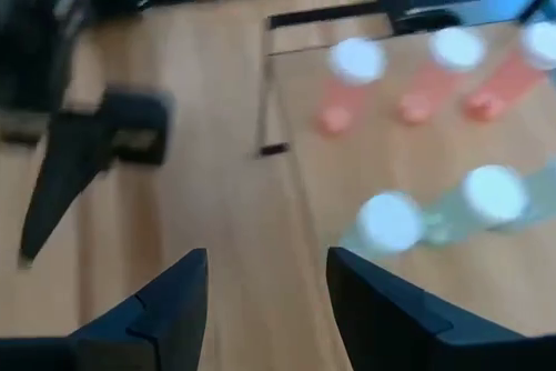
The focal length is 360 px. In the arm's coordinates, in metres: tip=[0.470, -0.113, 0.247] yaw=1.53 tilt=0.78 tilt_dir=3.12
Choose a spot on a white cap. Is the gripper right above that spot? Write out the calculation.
White cap: pixel (356, 57)
Going straight down, the gripper lands at: (256, 328)
Gap right in the picture: about 0.050 m
Gap up in the picture: about 0.118 m
Picture right, in the arm's axes = (cos(yaw), sin(yaw)) = (cos(1.53), sin(1.53)) = (0.041, 0.999)
Picture up, in the arm's axes = (-sin(yaw), cos(yaw)) = (-0.999, 0.041)
Move = gap right * picture right + gap up * picture up = 0.050 * (0.041, 0.999) + 0.118 * (-0.999, 0.041) = (-0.116, 0.055) m
New position = tip + move = (0.470, -0.113) + (-0.116, 0.055) = (0.354, -0.058) m
Length of the move = sqrt((-0.116)^2 + 0.055^2) = 0.128 m
Lined up (within 0.02 m)? 0.128 >= 0.02, so no
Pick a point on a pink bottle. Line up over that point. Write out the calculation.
Pink bottle: pixel (457, 48)
Going straight down, the gripper lands at: (256, 328)
Gap right in the picture: about 0.104 m
Gap up in the picture: about 0.124 m
Picture right, in the arm's axes = (cos(yaw), sin(yaw)) = (cos(1.53), sin(1.53)) = (0.041, 0.999)
Picture up, in the arm's axes = (-sin(yaw), cos(yaw)) = (-0.999, 0.041)
Move = gap right * picture right + gap up * picture up = 0.104 * (0.041, 0.999) + 0.124 * (-0.999, 0.041) = (-0.120, 0.109) m
New position = tip + move = (0.470, -0.113) + (-0.120, 0.109) = (0.350, -0.004) m
Length of the move = sqrt((-0.120)^2 + 0.109^2) = 0.162 m
Lined up before moving (within 0.02 m)? 0.162 >= 0.02, so no
